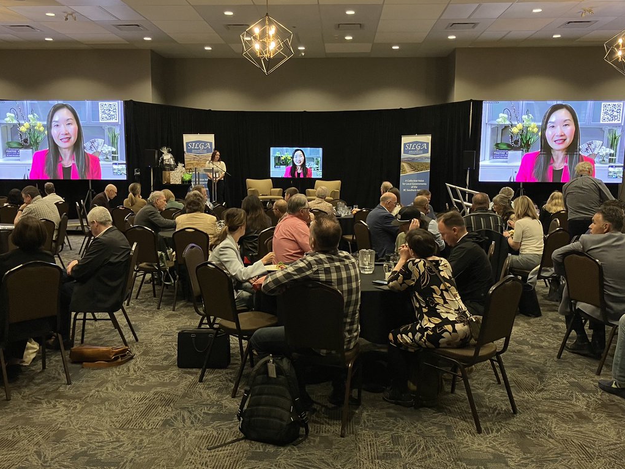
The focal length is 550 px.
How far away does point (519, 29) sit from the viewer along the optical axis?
11268mm

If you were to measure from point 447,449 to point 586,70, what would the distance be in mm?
12531

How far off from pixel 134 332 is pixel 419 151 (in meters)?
9.79

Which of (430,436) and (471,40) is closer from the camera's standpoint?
(430,436)

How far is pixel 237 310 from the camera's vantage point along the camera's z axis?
13.0 ft

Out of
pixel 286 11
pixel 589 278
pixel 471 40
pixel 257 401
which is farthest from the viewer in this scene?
pixel 471 40

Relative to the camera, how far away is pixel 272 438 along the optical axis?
10.6 feet

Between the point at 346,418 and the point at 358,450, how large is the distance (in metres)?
0.23

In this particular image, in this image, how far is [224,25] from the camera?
1096 centimetres

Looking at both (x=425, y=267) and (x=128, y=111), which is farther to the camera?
(x=128, y=111)

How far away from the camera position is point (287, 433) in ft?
10.5

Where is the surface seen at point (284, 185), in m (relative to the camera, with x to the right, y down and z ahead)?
(-0.78, -1.37, 15.24)

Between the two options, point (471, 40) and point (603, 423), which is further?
point (471, 40)

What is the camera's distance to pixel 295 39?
12.3 meters

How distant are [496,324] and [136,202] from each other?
7.25 metres

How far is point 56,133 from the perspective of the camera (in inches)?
529

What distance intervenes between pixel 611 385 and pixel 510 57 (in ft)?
35.5

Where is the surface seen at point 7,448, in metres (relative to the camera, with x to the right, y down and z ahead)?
(-1.77, 1.24, 3.17)

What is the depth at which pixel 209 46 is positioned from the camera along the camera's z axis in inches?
513

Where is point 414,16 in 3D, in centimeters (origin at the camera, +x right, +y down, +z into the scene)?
(189, -406, 1022)

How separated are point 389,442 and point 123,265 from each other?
104 inches

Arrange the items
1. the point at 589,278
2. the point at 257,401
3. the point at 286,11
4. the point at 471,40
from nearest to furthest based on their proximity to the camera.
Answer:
1. the point at 257,401
2. the point at 589,278
3. the point at 286,11
4. the point at 471,40

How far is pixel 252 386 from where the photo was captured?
331cm
